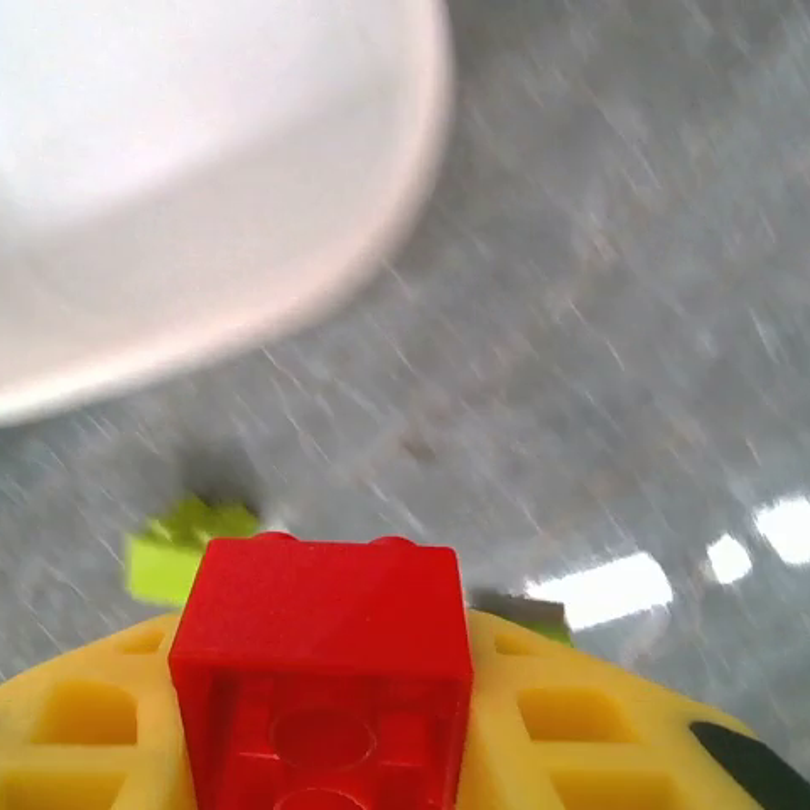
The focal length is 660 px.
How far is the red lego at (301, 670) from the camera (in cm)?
6.4
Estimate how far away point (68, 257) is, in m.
0.21
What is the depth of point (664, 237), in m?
0.17
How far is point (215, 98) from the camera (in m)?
0.19
